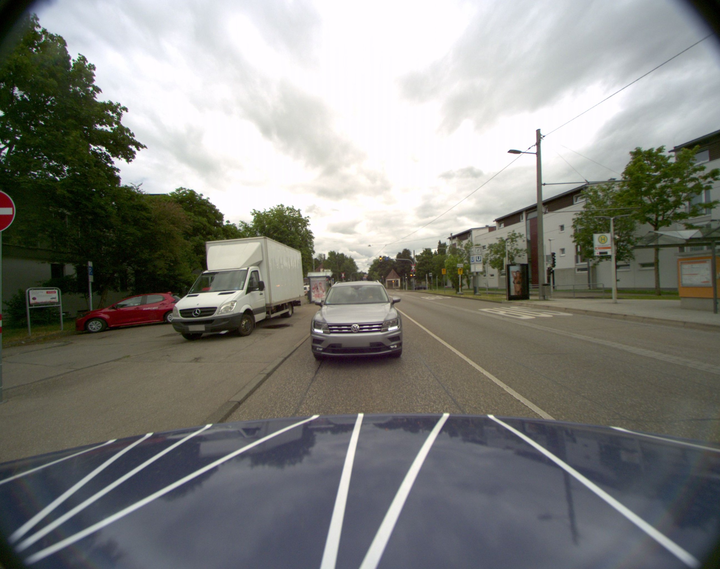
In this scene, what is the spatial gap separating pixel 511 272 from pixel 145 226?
21316mm

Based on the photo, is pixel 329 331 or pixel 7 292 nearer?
pixel 329 331

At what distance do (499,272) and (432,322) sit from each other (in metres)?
35.9

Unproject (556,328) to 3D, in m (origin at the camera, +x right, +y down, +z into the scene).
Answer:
(6.62, 1.39, 8.56)

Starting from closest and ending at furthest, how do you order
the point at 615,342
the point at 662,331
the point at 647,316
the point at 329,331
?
the point at 329,331 < the point at 615,342 < the point at 662,331 < the point at 647,316

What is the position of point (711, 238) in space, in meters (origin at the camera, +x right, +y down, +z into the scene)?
(10.20, -1.42, 7.37)

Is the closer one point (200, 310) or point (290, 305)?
point (200, 310)

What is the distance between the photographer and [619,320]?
8639 mm

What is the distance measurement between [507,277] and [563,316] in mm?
5885

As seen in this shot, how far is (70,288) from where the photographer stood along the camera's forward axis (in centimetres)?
1392

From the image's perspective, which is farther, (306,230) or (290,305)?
(306,230)

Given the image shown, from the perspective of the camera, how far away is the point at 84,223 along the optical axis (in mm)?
13384

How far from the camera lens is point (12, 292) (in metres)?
13.6

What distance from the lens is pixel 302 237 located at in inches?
1892

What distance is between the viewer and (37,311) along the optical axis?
39.8ft

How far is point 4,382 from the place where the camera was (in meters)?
4.90

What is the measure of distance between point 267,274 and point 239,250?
126 centimetres

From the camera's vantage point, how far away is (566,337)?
7.36 meters

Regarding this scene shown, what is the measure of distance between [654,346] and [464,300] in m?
14.7

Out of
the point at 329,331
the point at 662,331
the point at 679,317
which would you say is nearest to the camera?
the point at 329,331

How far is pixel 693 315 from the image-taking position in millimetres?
8248

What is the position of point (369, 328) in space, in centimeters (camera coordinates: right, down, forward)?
(14, 75, 457)

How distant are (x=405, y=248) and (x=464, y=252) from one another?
109 feet
